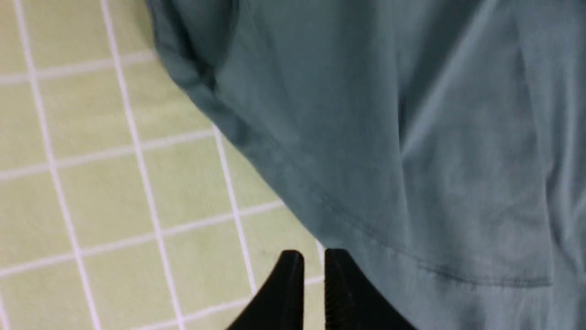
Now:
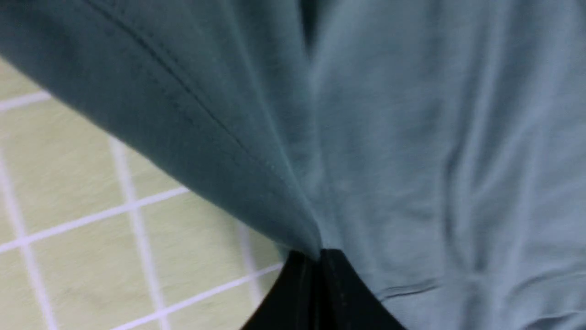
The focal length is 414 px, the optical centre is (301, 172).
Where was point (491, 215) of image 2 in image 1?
[568, 227]
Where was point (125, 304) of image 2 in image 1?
hidden
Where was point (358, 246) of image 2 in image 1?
[457, 246]
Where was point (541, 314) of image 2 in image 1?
out of view
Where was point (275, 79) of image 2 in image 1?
[400, 114]
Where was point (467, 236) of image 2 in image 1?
[548, 244]
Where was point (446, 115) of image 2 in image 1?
[527, 143]
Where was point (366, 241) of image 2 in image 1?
[465, 241]
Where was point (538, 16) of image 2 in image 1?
out of view
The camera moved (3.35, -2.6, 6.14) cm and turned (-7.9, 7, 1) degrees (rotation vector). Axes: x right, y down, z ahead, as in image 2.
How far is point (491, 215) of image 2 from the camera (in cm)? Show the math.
Same point in image 1: (568, 227)
Lens distortion: small
With the camera's turn undone = (568, 227) rotated by (7.9, -7, -1) degrees = (500, 164)
Parallax in y = 164 - 215 = -51 px
Pixels from centre = 164 - 172 = -8 px
Depth = (focal length * move down - pixels from centre * move ahead) / parallax = (414 * (-2.6) - (-8) * 6.14) / (-51) = (-1076.4 - (-49.12)) / (-51) = -1027.28 / (-51) = 20.1 cm
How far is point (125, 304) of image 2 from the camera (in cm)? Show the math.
Same point in image 1: hidden, so can't triangulate
Estimated depth: about 15.9 cm
